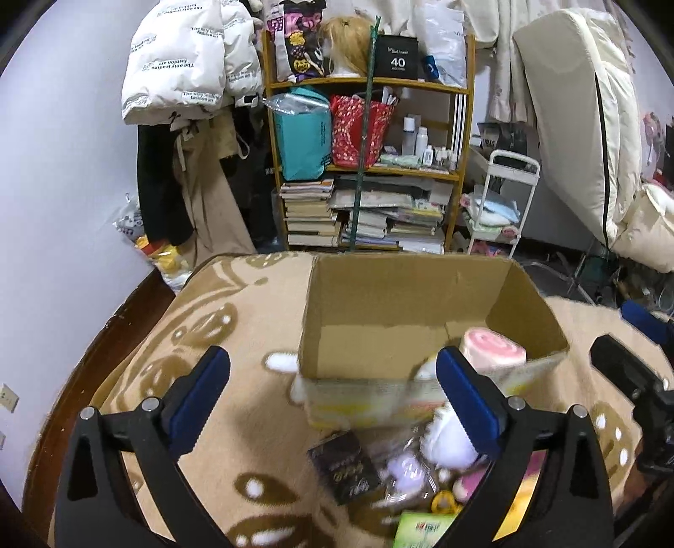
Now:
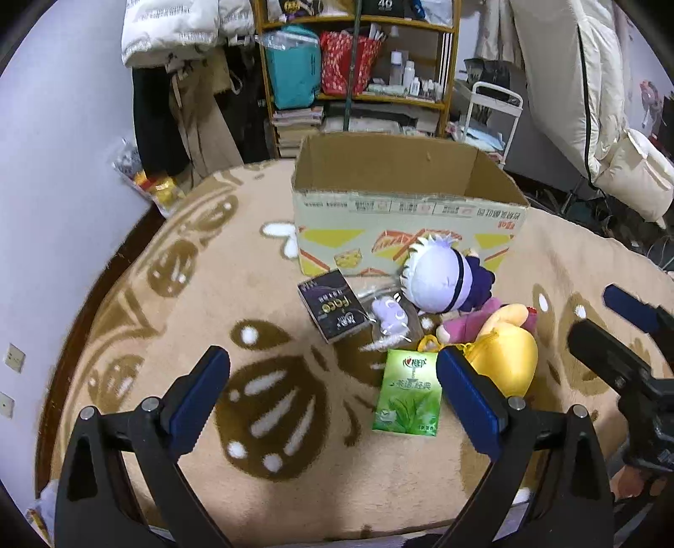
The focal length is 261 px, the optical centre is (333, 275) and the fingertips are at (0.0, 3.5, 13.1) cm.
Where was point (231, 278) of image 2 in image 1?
[233, 421]
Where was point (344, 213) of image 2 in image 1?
[361, 393]
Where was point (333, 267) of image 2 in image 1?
[346, 426]
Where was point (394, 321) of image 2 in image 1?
[410, 480]
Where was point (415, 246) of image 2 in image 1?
[440, 411]
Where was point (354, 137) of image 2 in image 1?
[373, 258]
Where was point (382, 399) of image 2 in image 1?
out of view
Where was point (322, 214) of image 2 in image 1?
[336, 396]
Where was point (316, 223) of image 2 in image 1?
[329, 402]
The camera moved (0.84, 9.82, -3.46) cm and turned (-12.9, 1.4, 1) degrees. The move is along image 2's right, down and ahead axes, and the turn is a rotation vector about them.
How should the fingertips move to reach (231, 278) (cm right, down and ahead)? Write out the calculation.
Same point in image 1: (233, 421)
Lens distortion: too large to triangulate
Depth by eye ≈ 29.3 cm
Right of the camera ≈ -12.0 cm
Down from the camera ≈ 0.4 cm
From the fingertips = (right, down, depth) − fingertips = (-12.0, 0.4, 29.3) − (0.0, 3.5, 13.1) = (-12.0, -3.1, 16.2) cm
Would closing now pinch that exact spot? no
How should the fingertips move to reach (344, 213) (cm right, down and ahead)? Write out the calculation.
Same point in image 1: (361, 393)
Lens distortion: too large to triangulate
Depth by eye ≈ 21.9 cm
Right of the camera = (x − centre x) × depth / focal length = (344 − 333) × 21.9 / 261 = 0.9 cm
Down from the camera = (y − centre y) × depth / focal length = (213 − 275) × 21.9 / 261 = -5.2 cm
From the fingertips = (right, down, depth) − fingertips = (0.9, -5.2, 21.9) − (0.0, 3.5, 13.1) = (0.9, -8.7, 8.8) cm
Would closing now pinch that exact spot? no
